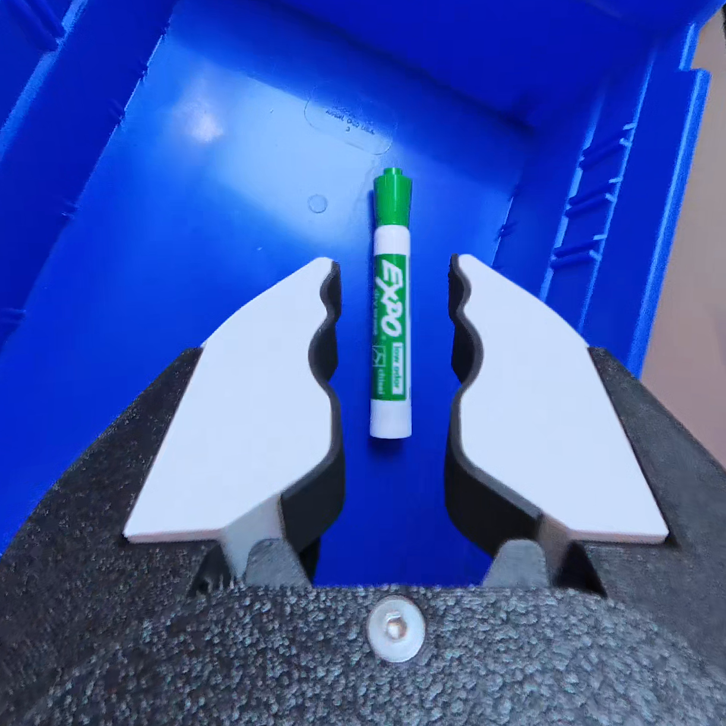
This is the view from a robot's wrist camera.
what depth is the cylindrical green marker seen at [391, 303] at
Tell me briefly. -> 19.9 centimetres or so.
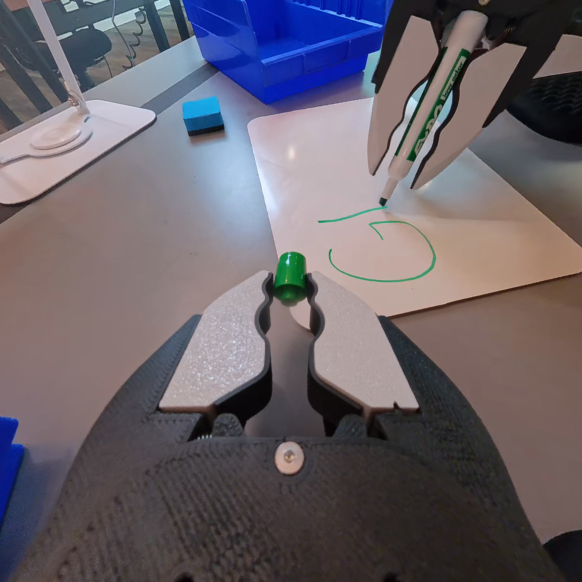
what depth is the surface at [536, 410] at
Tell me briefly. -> 13.7 centimetres or so.
